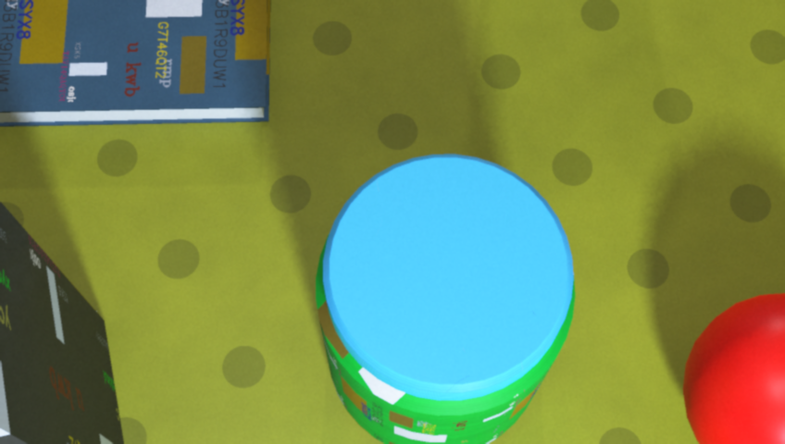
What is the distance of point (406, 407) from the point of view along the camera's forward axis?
0.35 m

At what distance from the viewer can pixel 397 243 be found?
13.71 inches

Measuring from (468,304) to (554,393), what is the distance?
11.5cm

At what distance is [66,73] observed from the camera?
472 mm

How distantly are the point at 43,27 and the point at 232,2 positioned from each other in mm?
78

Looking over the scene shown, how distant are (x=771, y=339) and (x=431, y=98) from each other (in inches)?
6.80

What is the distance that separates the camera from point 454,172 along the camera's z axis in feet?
1.17

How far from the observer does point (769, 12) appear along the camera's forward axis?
19.65 inches

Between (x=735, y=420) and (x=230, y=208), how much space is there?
20.9 cm

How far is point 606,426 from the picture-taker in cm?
43.8

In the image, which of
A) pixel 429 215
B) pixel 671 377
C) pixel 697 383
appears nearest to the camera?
pixel 429 215

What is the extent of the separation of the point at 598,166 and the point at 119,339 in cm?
20.3

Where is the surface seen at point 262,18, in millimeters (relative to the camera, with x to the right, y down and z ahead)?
(-54, -84, 481)

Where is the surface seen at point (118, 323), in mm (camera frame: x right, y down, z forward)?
(-106, 39, 451)

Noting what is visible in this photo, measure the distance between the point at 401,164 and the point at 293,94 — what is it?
5.45 inches

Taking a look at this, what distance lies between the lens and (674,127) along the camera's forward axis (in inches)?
18.91

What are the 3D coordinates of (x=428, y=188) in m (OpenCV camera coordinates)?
(0.011, -0.010, 0.354)

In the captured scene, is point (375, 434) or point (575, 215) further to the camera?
point (575, 215)

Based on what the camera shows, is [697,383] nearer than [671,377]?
Yes

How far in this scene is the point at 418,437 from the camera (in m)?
0.39

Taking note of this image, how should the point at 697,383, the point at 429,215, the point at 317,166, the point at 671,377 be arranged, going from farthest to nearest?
the point at 317,166, the point at 671,377, the point at 697,383, the point at 429,215

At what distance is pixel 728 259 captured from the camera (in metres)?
0.46

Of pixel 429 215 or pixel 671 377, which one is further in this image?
pixel 671 377
